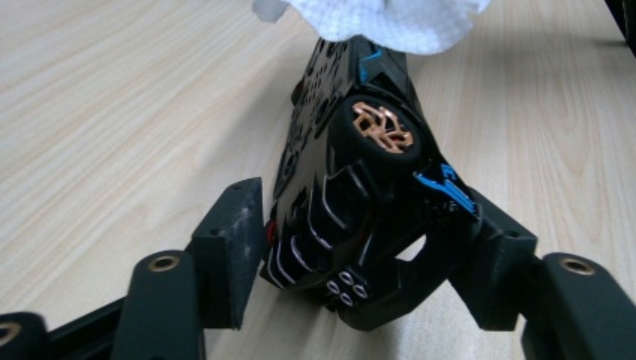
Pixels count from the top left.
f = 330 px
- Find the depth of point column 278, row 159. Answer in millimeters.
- About 160 millimeters
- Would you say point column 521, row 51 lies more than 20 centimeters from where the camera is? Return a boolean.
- True
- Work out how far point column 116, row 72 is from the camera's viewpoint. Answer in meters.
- About 0.193 meters
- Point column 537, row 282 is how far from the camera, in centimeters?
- About 6.2 centimeters
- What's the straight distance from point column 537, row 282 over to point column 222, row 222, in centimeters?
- About 6.4 centimeters
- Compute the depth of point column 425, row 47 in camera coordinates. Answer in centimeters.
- About 11.1 centimeters
